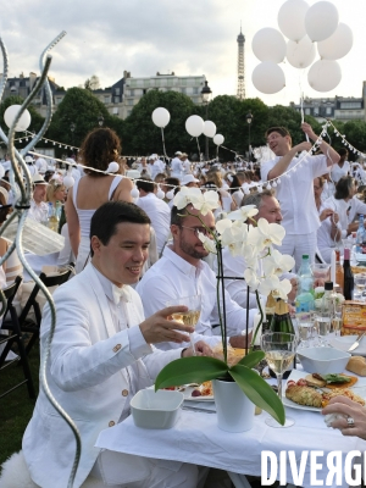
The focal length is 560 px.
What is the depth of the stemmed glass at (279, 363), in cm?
193.5
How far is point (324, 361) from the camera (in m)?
2.30
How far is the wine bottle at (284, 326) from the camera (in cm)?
257.4
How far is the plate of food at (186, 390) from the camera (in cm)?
206.4
